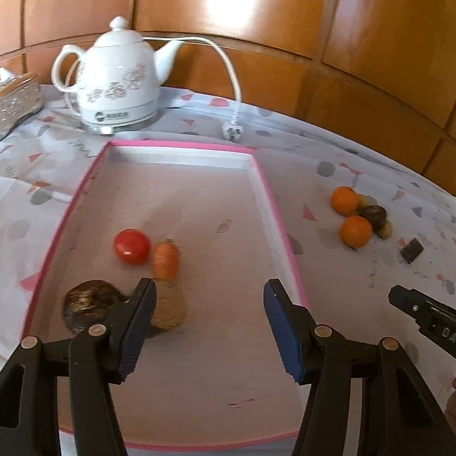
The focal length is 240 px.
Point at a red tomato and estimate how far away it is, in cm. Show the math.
Pixel: (131, 245)
Edges: (127, 264), (136, 229)
Size in pixels = √((136 - 127)² + (264 - 229)²) = 36 px
Actual size ≈ 2.9 cm
Distance from the camera = focal length · actual size / size in pixels = 240 · 2.9 / 36 = 19.3 cm
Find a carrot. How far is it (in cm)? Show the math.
Pixel: (166, 259)
Edges: (152, 259), (180, 261)
Size in pixels = √((180 - 152)² + (261 - 259)²) = 28 px
Actual size ≈ 2.1 cm
Distance from the camera = focal length · actual size / size in pixels = 240 · 2.1 / 28 = 18.0 cm
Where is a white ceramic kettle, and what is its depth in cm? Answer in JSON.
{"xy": [119, 79], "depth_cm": 30.0}
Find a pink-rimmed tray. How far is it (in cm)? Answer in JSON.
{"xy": [80, 196], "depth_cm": 20.9}
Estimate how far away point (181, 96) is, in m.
0.44
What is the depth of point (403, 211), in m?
0.34
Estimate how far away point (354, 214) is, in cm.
29.1
